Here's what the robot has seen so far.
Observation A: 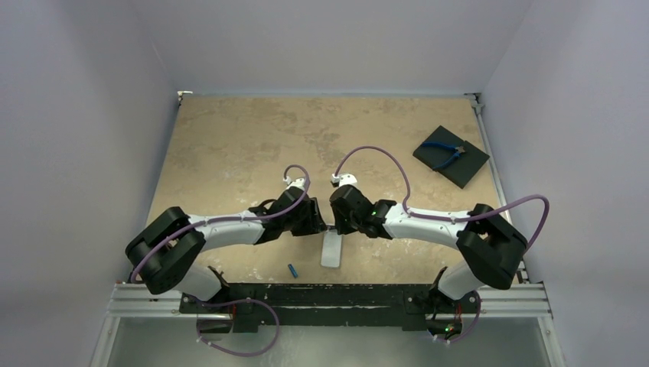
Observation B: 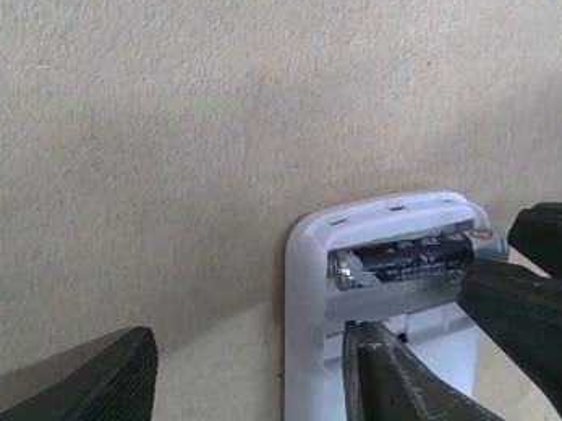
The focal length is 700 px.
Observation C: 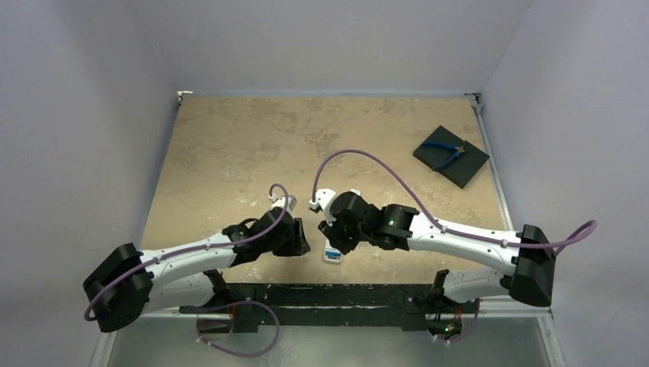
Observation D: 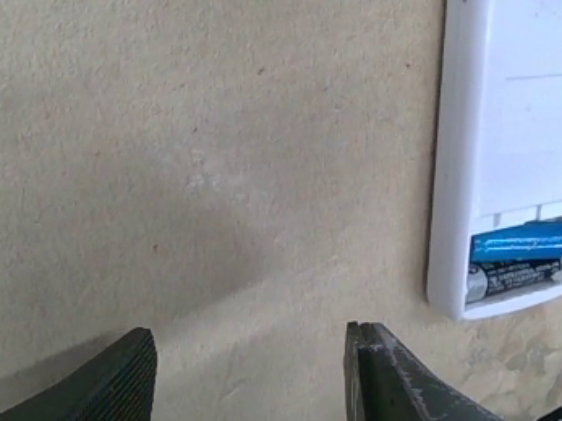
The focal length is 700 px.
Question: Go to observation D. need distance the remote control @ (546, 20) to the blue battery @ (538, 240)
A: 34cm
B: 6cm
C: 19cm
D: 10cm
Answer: B

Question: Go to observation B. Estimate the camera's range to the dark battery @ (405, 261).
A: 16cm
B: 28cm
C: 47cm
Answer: A

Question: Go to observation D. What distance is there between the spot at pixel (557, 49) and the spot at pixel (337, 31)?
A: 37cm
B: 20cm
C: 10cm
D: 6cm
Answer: D

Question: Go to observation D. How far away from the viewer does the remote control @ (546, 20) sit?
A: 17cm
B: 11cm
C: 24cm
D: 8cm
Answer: A

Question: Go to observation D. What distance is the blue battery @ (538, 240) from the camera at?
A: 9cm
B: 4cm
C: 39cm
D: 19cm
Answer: D

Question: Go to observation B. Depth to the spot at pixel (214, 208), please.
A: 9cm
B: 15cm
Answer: B

